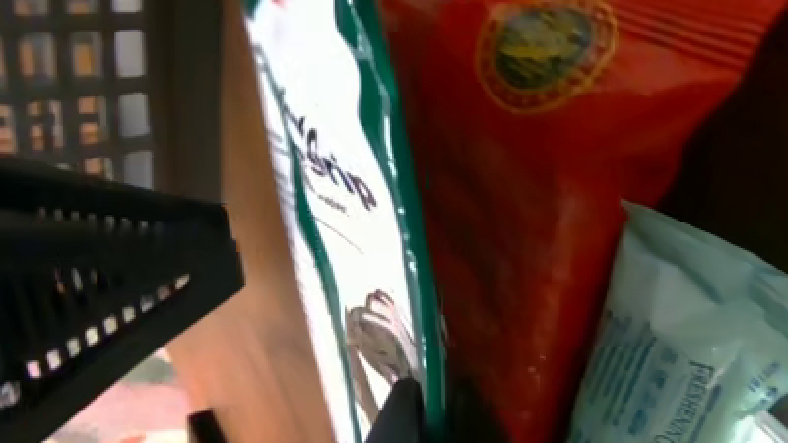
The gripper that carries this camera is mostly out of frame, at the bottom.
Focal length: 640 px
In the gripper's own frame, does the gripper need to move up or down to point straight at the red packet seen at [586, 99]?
Up.
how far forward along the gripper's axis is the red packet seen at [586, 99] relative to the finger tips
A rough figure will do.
4 centimeters.
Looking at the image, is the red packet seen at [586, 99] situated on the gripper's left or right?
Right.
